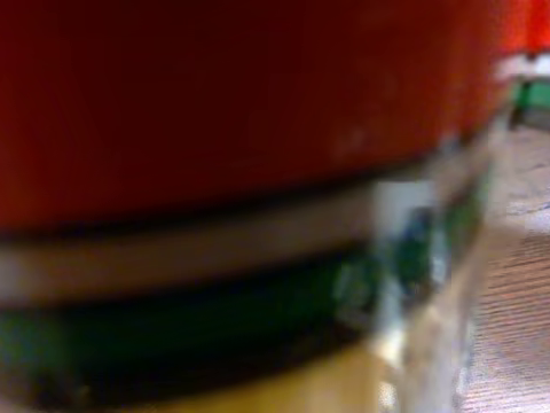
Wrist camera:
How far off is the spot at column 541, row 376 from whoever took this picture? Report lengths in cm. Round it. Tell me briefly.
Answer: Looks like 12 cm.
Estimate the distance from the camera to the spot at column 529, row 325. Report lengths in cm. Round it. Answer in a sentence.
Answer: It's about 11 cm away.
Now find how far the spot at column 541, row 376 is from the spot at column 545, row 208. Report lengths in cm. Round it. Tell me briefly.
Answer: 6 cm
What's the range from the camera to the spot at column 510, row 309? Report lengths in cm. Round it. Tell me briefly.
Answer: Around 11 cm.
Depth to the spot at column 547, row 208, please. Report lengths in cm. Round it. Tell me briefly.
Answer: Maybe 10 cm.
need distance the spot at column 547, row 208 to the spot at column 501, row 333
Report lengths in cm. Round it. Answer in a sentence.
Answer: My estimate is 4 cm.
